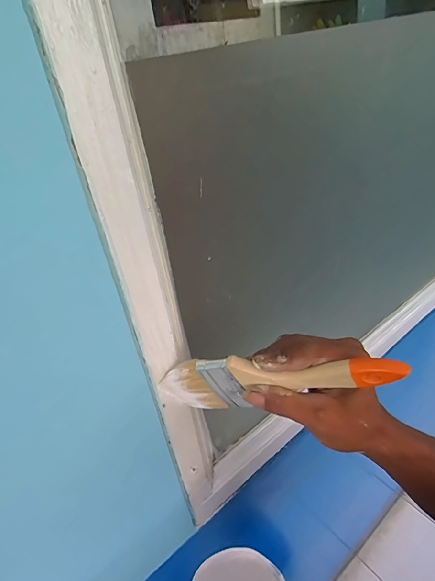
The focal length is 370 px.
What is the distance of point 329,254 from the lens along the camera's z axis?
951mm

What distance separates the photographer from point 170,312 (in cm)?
33.0

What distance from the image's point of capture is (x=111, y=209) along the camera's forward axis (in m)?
0.253

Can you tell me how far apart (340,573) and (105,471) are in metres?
1.312

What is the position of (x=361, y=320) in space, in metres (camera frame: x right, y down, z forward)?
(0.392, 0.081, 1.004)

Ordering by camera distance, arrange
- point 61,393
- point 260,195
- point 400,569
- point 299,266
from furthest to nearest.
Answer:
point 400,569 > point 299,266 > point 260,195 > point 61,393

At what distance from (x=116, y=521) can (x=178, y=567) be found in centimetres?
93.8

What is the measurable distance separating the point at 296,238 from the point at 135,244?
28.86 inches

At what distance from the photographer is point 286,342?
12.24 inches

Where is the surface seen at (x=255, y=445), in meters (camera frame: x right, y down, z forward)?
(0.057, 0.232, 0.551)

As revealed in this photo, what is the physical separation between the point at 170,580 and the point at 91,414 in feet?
3.440

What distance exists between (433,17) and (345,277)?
606 millimetres

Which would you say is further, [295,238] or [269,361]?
[295,238]

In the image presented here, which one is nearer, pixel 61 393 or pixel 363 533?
pixel 61 393

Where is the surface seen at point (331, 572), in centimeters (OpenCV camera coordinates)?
(42.3, 104.0, 136.1)

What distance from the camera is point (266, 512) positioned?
1381mm

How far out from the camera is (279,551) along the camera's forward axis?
1354mm

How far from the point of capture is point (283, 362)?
29.4 cm

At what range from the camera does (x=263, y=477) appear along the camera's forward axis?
143.6cm

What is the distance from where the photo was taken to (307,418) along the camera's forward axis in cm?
29.8

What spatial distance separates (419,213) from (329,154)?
235 millimetres

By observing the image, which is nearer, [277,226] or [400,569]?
[277,226]

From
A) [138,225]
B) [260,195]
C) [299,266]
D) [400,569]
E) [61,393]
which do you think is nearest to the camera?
[138,225]
